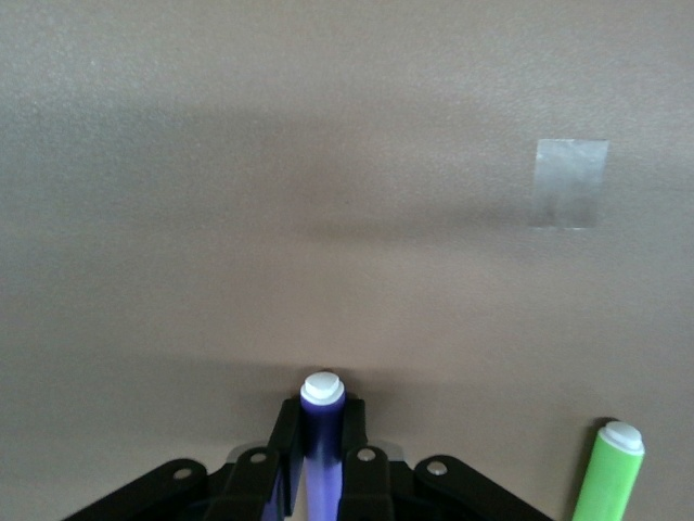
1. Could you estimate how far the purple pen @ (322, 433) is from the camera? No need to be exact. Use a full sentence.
Seen from the camera, the purple pen @ (322, 433) lies at a depth of 14 cm.
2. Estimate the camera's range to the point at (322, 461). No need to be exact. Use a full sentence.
From the viewpoint of this photo, the point at (322, 461) is 15 cm away.
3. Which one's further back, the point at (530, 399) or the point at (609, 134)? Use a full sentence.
From the camera's viewpoint, the farther of the point at (530, 399) and the point at (609, 134) is the point at (530, 399).
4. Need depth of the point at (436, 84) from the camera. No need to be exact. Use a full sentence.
Looking through the camera, the point at (436, 84) is about 13 cm away.
